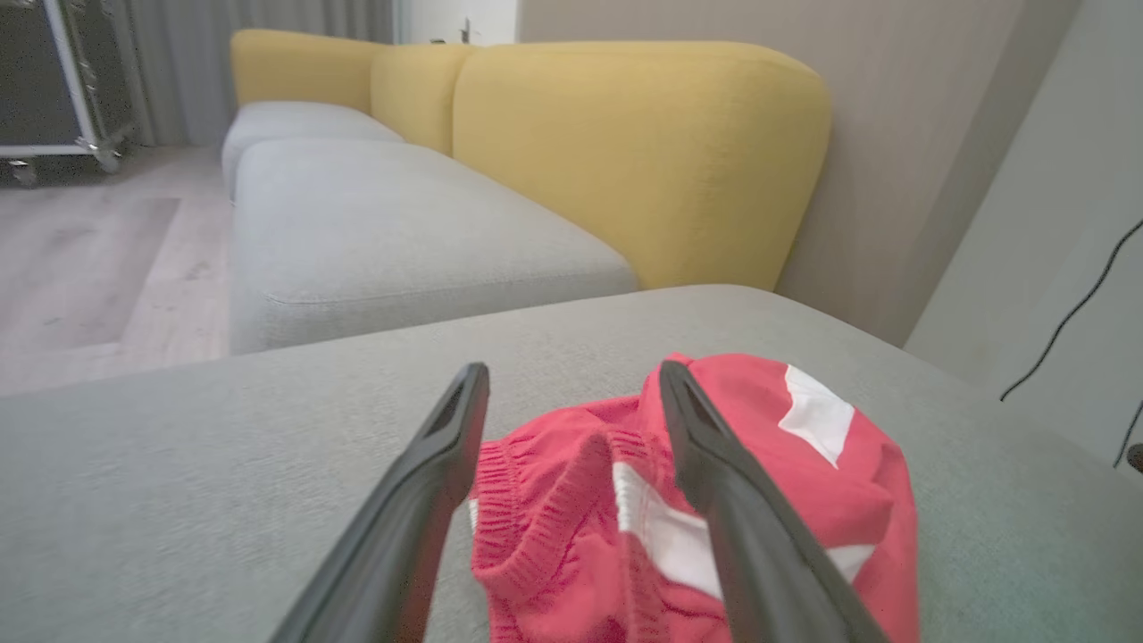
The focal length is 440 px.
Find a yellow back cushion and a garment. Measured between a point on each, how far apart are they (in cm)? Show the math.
Yellow back cushion: pixel (661, 137), depth ≈ 70.5 cm
Garment: pixel (593, 559), depth ≈ 14.8 cm
Offset in the image plane ≈ 42.9 cm
Depth offset = 70.5 - 14.8 = 55.7 cm
Distance = √(offset in the image plane² + depth offset²) = √(42.9² + 55.7²) = 70.3 cm
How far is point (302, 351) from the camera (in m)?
0.324
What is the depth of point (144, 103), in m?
2.404
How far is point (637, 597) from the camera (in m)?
0.113
